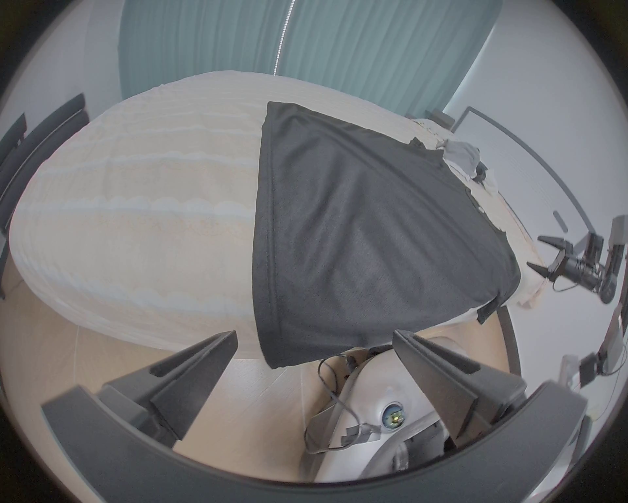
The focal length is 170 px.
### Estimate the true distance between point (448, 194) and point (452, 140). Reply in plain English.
Roughly 56.0 centimetres in a straight line.

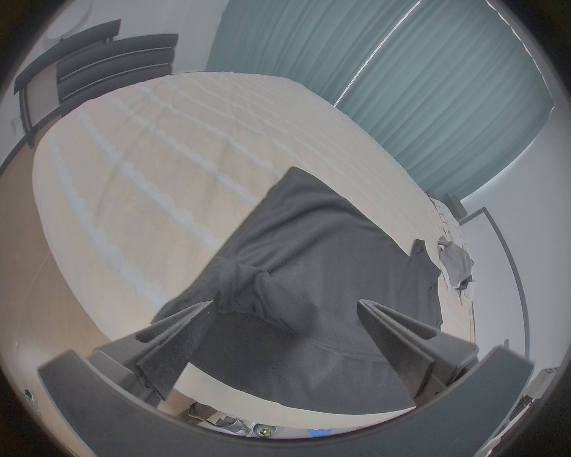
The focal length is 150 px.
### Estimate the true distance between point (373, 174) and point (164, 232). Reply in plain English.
Roughly 58.8 centimetres in a straight line.

